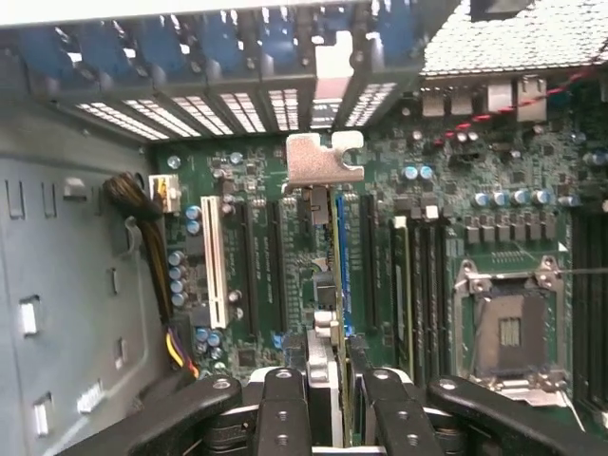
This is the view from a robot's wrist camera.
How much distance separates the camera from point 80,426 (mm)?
I'd say 161 millimeters.
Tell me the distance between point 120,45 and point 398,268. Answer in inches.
It's about 7.5 inches.
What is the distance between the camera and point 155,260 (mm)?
I'd estimate 240 millimeters.
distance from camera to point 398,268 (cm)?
Somewhere near 24.1 centimeters.
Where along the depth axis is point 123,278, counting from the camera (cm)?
The camera is 20.8 centimeters from point 123,278.
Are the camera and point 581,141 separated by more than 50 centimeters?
no
